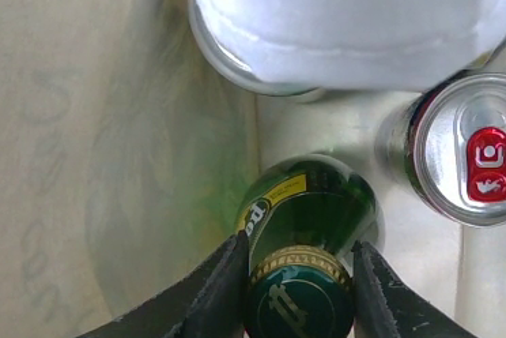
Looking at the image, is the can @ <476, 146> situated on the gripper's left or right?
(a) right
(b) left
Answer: a
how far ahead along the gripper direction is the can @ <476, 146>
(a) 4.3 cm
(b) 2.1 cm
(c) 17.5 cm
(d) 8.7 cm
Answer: a
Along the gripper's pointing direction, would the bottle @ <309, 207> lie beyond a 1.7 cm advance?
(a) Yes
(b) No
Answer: a
